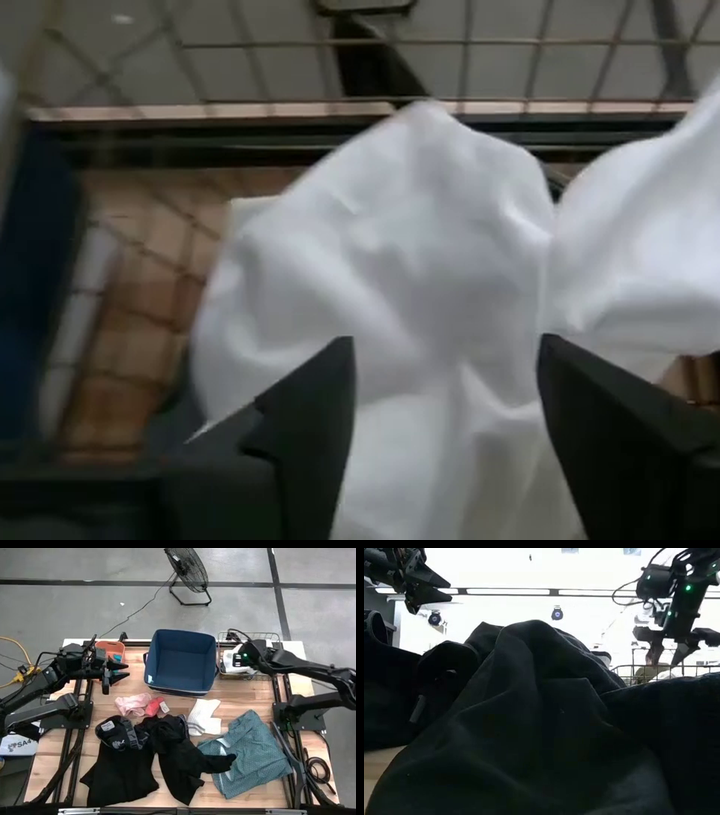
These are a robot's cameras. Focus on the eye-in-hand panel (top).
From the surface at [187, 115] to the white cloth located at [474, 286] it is 8.1 inches.
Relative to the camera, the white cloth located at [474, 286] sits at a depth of 5.5 inches.
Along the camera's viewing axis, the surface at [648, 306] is 5.1 inches out.
